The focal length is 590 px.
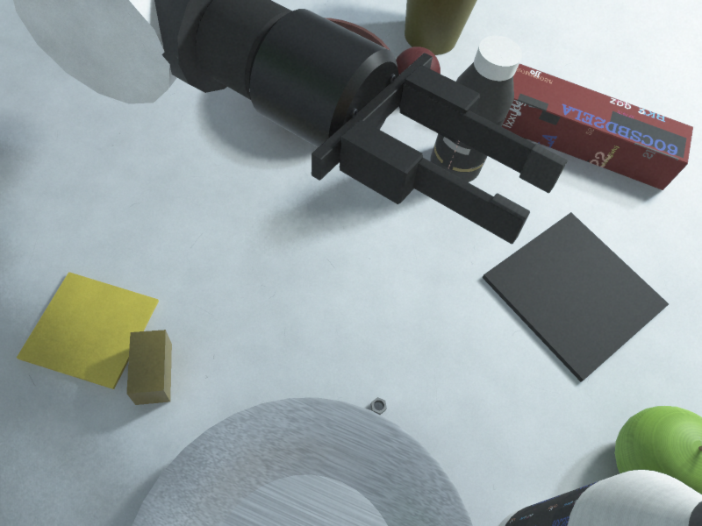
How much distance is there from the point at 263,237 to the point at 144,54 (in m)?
0.163

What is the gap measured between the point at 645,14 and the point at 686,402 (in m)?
0.433

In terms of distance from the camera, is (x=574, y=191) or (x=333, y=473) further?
(x=574, y=191)

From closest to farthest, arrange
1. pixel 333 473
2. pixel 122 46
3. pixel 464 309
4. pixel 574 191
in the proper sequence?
1. pixel 122 46
2. pixel 333 473
3. pixel 464 309
4. pixel 574 191

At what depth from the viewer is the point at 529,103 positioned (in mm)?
495

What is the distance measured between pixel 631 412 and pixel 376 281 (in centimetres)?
20.0

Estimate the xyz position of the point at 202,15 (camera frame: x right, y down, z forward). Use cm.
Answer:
(-7.9, -13.2, 31.3)

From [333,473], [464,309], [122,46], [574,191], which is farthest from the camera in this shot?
[574,191]

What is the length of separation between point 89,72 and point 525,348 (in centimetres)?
34.2

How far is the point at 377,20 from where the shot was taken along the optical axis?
0.585 metres

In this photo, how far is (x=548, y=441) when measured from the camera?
394 millimetres

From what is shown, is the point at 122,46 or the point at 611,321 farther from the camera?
the point at 611,321

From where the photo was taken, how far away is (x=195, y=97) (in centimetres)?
51.1

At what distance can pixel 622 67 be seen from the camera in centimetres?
58.7

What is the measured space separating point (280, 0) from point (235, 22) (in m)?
0.313

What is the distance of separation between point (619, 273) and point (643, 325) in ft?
0.148

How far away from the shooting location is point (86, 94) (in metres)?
0.500

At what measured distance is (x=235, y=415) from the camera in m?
0.358

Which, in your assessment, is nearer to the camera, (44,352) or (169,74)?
(169,74)

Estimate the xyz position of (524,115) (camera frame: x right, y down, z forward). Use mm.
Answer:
(149, -127, 506)

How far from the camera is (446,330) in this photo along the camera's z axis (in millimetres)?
426

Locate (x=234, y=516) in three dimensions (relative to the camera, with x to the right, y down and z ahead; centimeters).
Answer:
(-6.9, 15.0, 34.8)

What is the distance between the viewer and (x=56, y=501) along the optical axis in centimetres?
34.7
